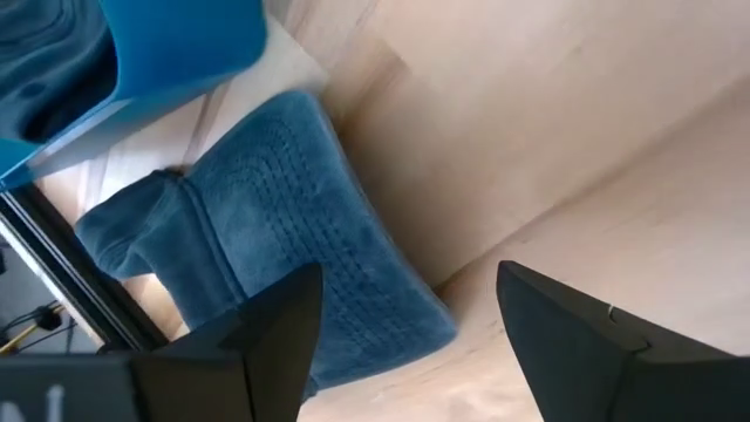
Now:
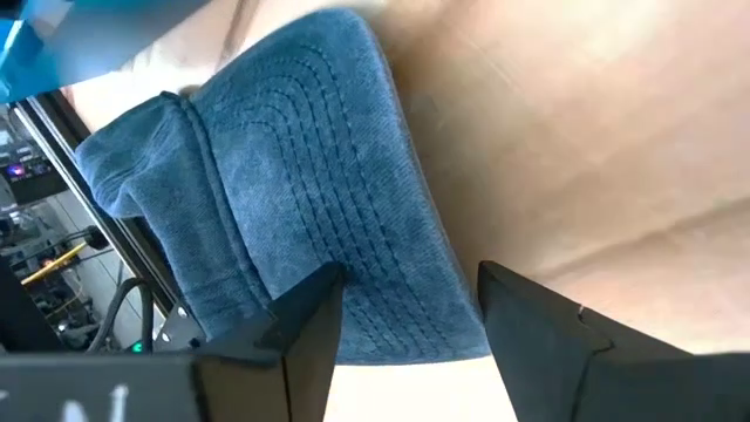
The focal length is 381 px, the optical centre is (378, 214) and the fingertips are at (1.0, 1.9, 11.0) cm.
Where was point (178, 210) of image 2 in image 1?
[182, 262]
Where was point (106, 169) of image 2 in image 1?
[108, 238]
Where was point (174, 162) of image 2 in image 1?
[174, 224]
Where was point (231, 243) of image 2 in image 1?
[228, 283]
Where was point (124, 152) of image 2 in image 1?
[125, 223]
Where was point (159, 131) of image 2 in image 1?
[159, 204]
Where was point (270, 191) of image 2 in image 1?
[255, 233]
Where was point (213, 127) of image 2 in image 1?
[206, 192]
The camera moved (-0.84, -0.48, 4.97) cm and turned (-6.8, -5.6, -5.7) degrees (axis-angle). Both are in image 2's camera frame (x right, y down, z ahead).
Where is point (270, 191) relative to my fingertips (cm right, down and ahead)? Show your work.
In image 1: (255, 233)
Lens distortion: too large to triangulate
Estimated depth ≈ 11.6 cm
Right of the camera = (x - centre x) · depth / focal length = (270 - 378) · 11.6 / 381 = -3.3 cm
Down from the camera = (y - centre y) · depth / focal length = (191 - 214) · 11.6 / 381 = -0.7 cm
From the fingertips = (right, down, depth) - fingertips = (-3.3, -0.7, 11.6) - (1.0, 1.9, 11.0) = (-4.3, -2.6, 0.6) cm
Would the fingertips close on that exact spot? no
